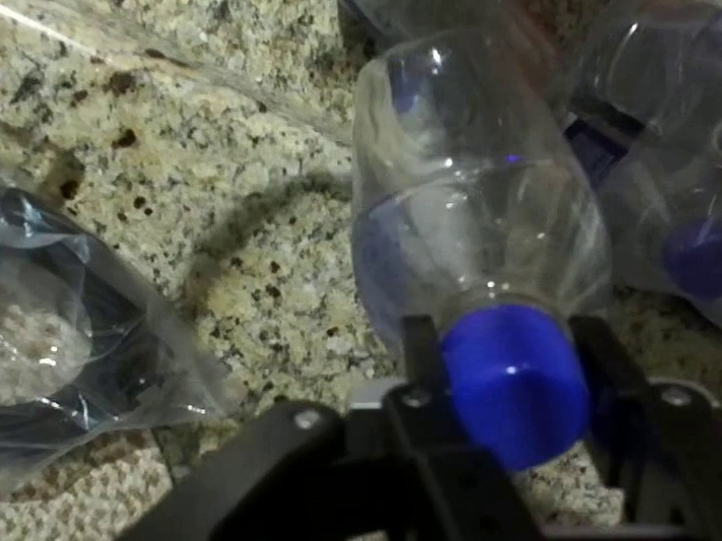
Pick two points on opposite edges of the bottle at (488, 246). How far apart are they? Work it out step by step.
True size ≈ 6.2 cm
Endpoints: (359, 295), (596, 207)
Apparent size = √((596 − 359)² + (295 − 207)²) = 253 px
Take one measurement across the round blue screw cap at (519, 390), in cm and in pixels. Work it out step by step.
True size ≈ 3.2 cm
Endpoints: (487, 308), (547, 461)
Apparent size = √((547 − 487)² + (461 − 308)²) = 164 px
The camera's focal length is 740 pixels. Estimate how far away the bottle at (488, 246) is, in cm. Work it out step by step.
Distance = focal length × true size / apparent size = 740 × 6.2 / 253 = 18.1 cm
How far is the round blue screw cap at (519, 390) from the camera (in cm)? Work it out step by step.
Distance = focal length × true size / apparent size = 740 × 3.2 / 164 = 14.4 cm
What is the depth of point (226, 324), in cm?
36.0
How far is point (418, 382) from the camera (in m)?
0.136
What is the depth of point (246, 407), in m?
0.381
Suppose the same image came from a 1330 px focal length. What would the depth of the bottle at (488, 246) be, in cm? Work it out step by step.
Distance = focal length × true size / apparent size = 1330 × 6.2 / 253 = 32.6 cm
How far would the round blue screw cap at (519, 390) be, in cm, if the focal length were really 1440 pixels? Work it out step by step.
Distance = focal length × true size / apparent size = 1440 × 3.2 / 164 = 28.1 cm
